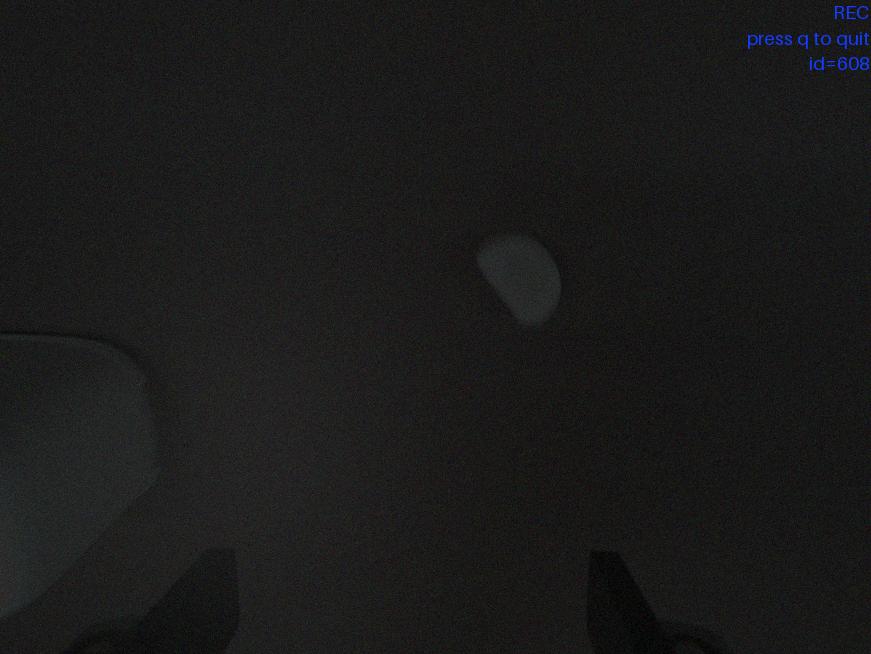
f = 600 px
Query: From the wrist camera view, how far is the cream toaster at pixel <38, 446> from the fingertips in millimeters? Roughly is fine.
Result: Estimated at 277mm.
